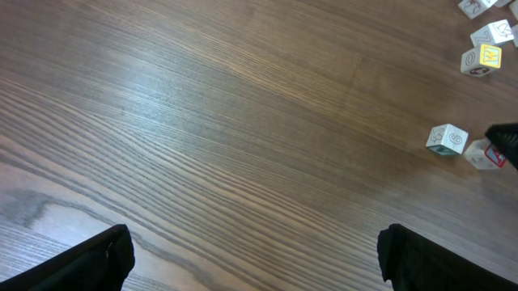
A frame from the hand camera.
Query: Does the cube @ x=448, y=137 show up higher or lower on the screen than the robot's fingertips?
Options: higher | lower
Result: higher
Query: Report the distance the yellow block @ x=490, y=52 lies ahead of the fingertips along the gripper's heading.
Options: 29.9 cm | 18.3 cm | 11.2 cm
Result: 29.9 cm
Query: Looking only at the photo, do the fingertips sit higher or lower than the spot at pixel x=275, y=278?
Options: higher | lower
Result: higher
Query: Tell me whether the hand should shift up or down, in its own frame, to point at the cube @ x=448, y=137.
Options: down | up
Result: down
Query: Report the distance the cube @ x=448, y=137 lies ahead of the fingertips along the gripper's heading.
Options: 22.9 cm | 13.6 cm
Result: 22.9 cm
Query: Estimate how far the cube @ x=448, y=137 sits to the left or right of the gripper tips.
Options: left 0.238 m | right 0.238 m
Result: right 0.238 m
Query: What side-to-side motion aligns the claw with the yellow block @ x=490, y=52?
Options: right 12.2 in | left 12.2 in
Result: right 12.2 in
